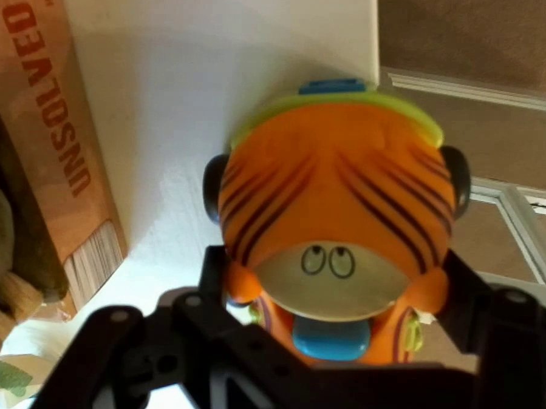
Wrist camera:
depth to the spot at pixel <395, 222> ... 134 mm.
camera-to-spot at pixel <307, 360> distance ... 167 mm.
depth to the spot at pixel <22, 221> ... 135 mm.
